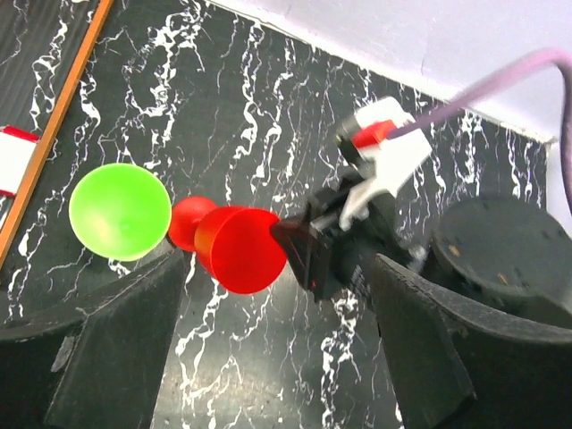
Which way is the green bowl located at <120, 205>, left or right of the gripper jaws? left
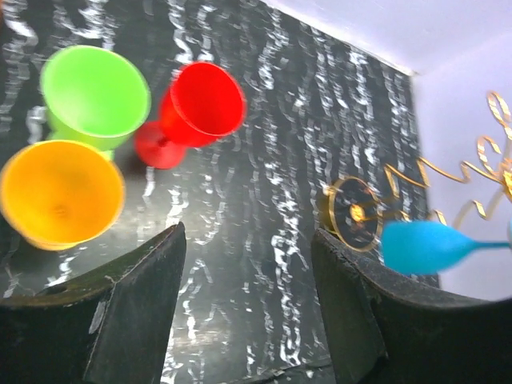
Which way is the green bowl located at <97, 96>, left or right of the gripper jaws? left
